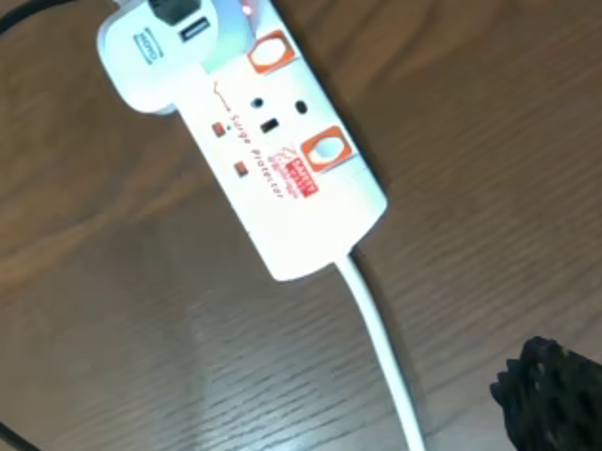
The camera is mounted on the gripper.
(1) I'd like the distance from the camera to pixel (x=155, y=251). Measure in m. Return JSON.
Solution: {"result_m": 0.331}
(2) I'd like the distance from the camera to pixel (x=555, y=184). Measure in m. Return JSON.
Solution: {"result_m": 0.320}
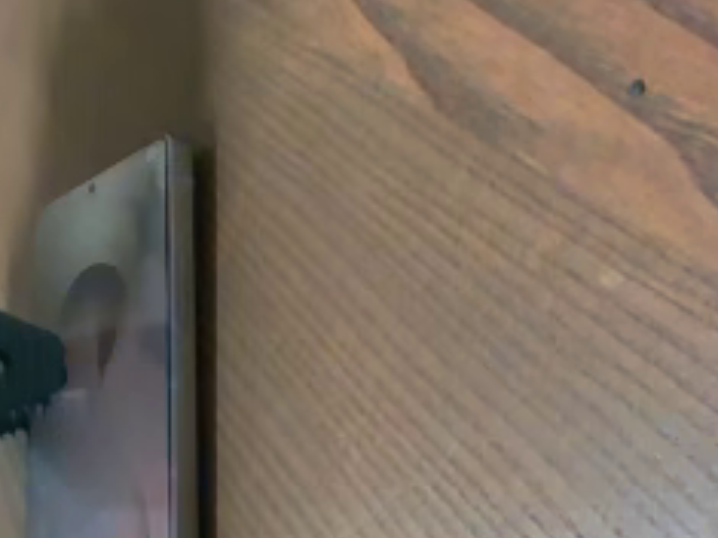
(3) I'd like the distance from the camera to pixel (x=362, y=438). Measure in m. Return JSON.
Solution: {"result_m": 0.204}
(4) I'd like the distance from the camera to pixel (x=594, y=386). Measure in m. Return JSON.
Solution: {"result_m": 0.170}
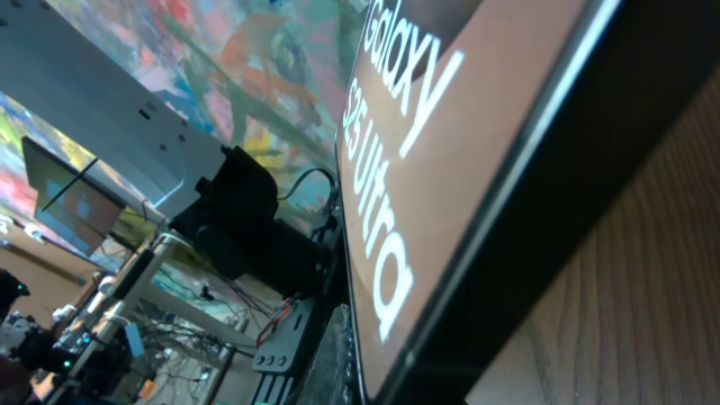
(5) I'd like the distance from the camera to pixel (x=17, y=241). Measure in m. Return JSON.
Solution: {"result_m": 3.339}
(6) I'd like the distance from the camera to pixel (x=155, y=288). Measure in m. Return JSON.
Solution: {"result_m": 1.428}
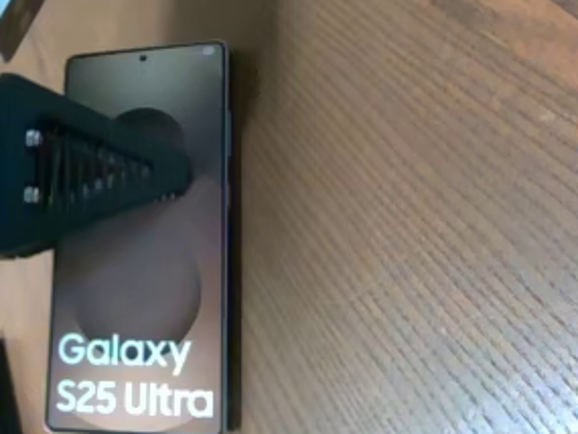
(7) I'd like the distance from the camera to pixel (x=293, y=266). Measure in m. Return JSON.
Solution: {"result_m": 0.237}
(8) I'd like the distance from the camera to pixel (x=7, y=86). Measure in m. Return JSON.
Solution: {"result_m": 0.222}
